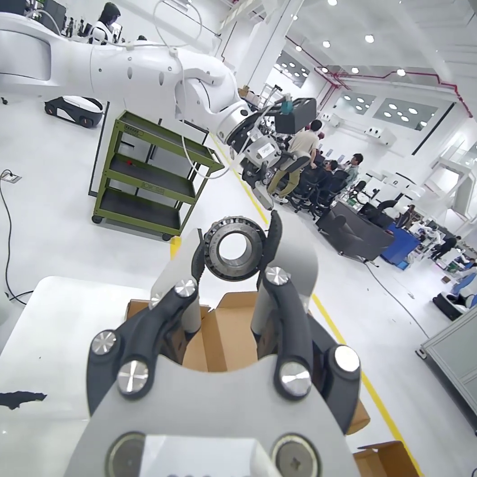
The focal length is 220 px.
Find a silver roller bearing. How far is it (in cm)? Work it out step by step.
Pixel: (240, 268)
Edges: (235, 217), (235, 280)
Size in pixels = 280 - 217 = 63 px
Actual size ≈ 3.6 cm
Distance from the camera = focal length * actual size / size in pixels = 220 * 3.6 / 63 = 12.6 cm
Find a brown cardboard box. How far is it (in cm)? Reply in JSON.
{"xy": [223, 345], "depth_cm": 50.2}
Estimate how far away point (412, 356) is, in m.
1.933
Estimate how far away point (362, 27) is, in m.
3.731
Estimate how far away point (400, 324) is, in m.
2.318
